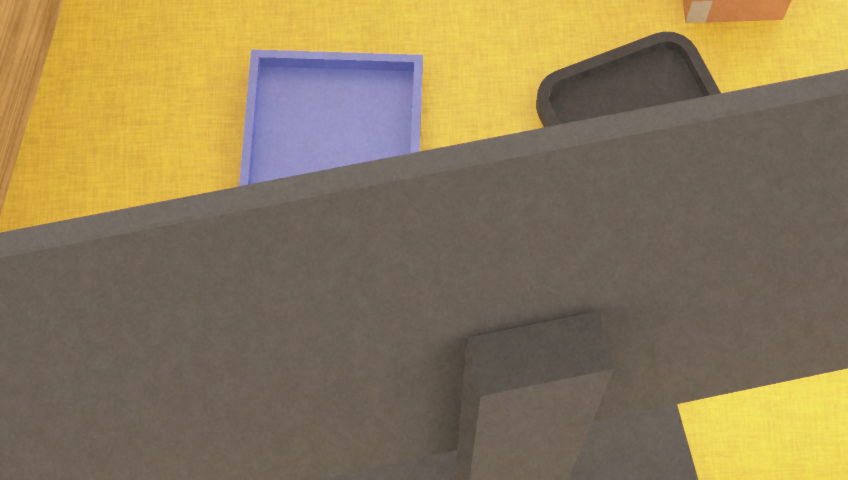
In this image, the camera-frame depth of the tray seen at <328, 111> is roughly 0.945 m.
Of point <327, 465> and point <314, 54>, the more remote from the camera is point <314, 54>.
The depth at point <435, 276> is 0.529 m.
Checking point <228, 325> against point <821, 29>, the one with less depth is point <228, 325>.
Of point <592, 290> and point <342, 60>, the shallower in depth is point <592, 290>.
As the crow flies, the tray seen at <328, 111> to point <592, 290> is 0.398 m.
